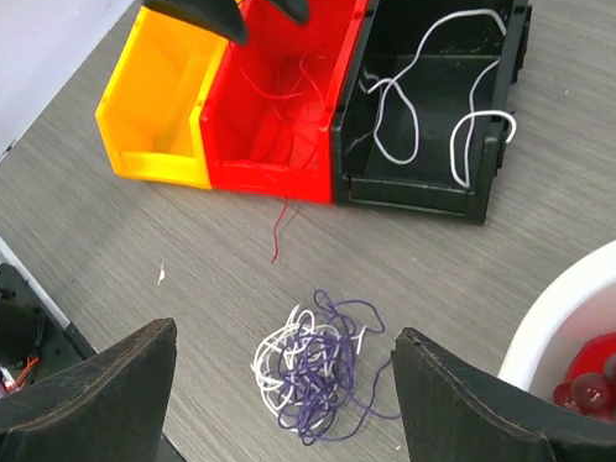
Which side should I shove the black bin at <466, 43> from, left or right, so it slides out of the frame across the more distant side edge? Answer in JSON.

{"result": "right"}

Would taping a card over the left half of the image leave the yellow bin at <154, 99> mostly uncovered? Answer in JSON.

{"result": "no"}

